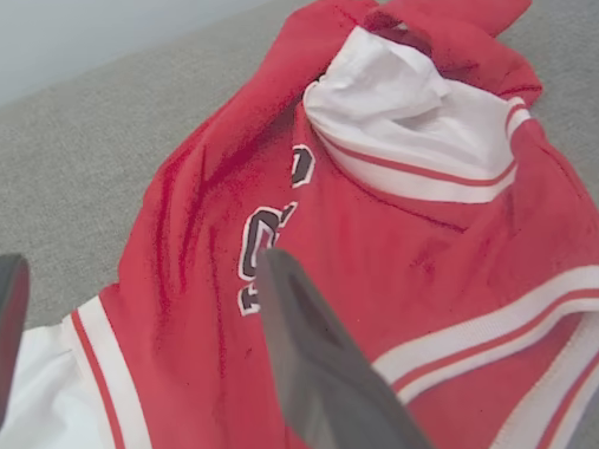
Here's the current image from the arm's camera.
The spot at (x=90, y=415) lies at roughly 0.219 m from the camera.
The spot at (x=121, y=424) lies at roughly 0.217 m from the camera.
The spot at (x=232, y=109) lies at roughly 0.297 m from the camera.
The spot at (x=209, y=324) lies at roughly 0.241 m from the camera.
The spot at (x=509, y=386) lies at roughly 0.236 m from the camera.
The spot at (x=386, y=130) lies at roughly 0.290 m from the camera.
